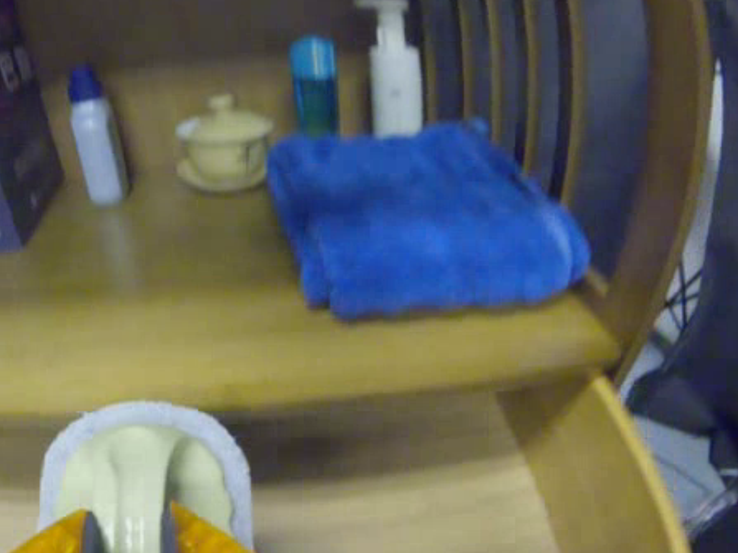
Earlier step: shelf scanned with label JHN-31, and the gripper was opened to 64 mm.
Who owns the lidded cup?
Can't tell from the photo.
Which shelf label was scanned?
JHN-31
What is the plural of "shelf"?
Shelves
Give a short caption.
Folded blue towel on a wooden shelf
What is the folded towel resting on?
The folded towel is on a wooden shelf.
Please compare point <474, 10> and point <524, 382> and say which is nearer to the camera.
The nearer one is point <524, 382>.
